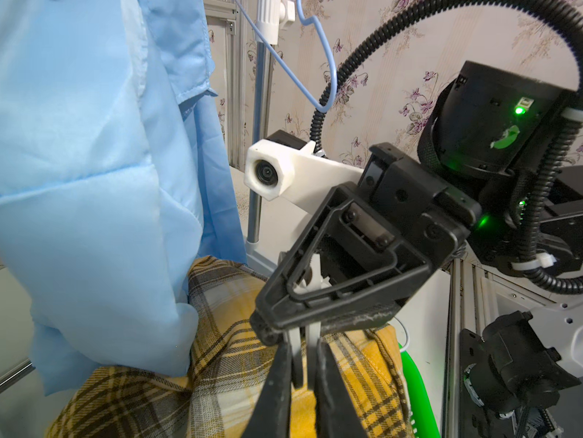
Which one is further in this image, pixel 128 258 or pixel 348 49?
pixel 348 49

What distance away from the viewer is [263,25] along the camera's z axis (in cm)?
27.7

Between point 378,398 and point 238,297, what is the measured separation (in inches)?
6.27

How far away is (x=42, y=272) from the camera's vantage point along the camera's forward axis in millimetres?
98

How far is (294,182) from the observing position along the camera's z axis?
0.176m

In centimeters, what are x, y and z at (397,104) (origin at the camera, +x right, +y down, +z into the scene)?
(24.8, -24.9, 55.7)

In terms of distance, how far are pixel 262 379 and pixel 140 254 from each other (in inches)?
6.36

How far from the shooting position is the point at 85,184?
0.297 ft

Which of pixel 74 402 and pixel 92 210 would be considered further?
pixel 74 402

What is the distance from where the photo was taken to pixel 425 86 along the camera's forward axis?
0.514 m

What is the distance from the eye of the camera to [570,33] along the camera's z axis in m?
0.081

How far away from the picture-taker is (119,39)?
3.82 inches

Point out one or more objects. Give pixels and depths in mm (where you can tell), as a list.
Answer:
- grey clothespin (294, 357)
- green basket (414, 383): 284 mm
- plaid shirt (224, 359): 219 mm

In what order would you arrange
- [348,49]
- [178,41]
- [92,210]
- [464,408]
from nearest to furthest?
[92,210] → [178,41] → [464,408] → [348,49]

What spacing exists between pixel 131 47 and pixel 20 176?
60 mm

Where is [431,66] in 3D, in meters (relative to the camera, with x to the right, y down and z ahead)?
(0.294, -0.298, 0.494)

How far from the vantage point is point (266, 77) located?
0.320 metres

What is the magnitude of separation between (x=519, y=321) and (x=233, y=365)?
0.356 m
